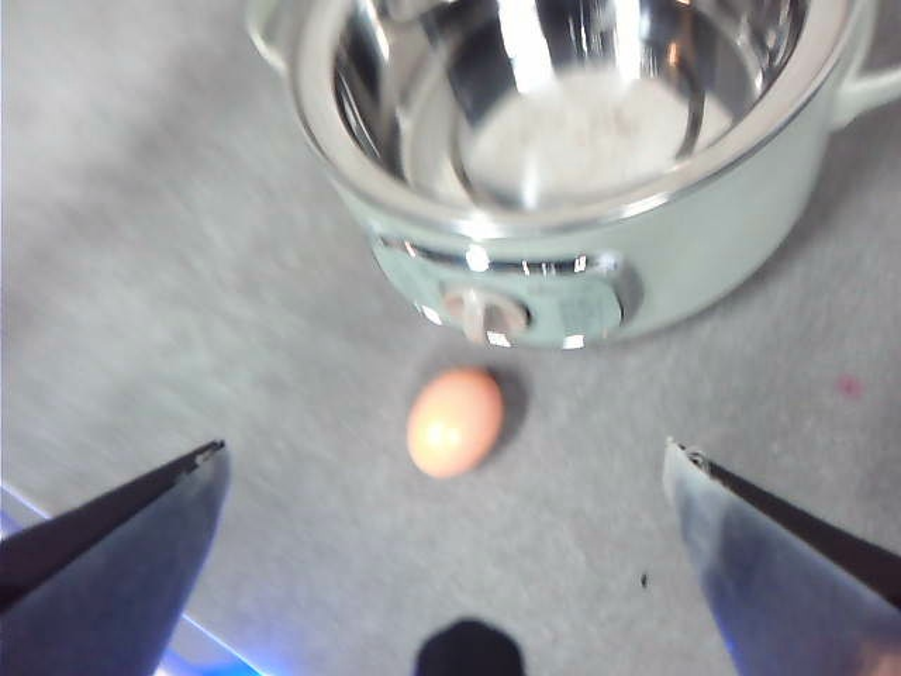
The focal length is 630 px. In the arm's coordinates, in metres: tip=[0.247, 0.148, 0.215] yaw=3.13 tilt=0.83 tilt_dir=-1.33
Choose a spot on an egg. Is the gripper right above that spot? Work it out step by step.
Egg: at (455, 423)
Where the gripper would land: (564, 555)
Error right in the picture ≈ -0.045 m
Error up in the picture ≈ 0.057 m
Picture right, in the arm's axes = (cos(yaw), sin(yaw)) = (cos(3.13), sin(3.13)) = (-1.000, 0.012)
Picture up, in the arm's axes = (-sin(yaw), cos(yaw)) = (-0.012, -1.000)
Move = error right × picture right + error up × picture up = -0.045 × (-1.000, 0.012) + 0.057 × (-0.012, -1.000) = (0.044, -0.058) m
Goal = tip + move = (0.247, 0.148) + (0.044, -0.058) = (0.291, 0.090) m
Length of the move = √(0.044² + (-0.058)²) = 0.073 m
Lined up (within 0.02 m)? 0.073 ≥ 0.02, so no
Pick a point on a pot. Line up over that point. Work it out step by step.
Pot: at (565, 172)
Where the gripper would land: (564, 555)
Error right in the picture ≈ 0.017 m
Error up in the picture ≈ 0.200 m
Picture right, in the arm's axes = (cos(yaw), sin(yaw)) = (cos(3.13), sin(3.13)) = (-1.000, 0.012)
Picture up, in the arm's axes = (-sin(yaw), cos(yaw)) = (-0.012, -1.000)
Move = error right × picture right + error up × picture up = 0.017 × (-1.000, 0.012) + 0.200 × (-0.012, -1.000) = (-0.019, -0.200) m
Goal = tip + move = (0.247, 0.148) + (-0.019, -0.200) = (0.228, -0.052) m
Length of the move = √((-0.019)² + (-0.200)²) = 0.201 m
Lined up before the move (within 0.02 m)? 0.201 ≥ 0.02, so no
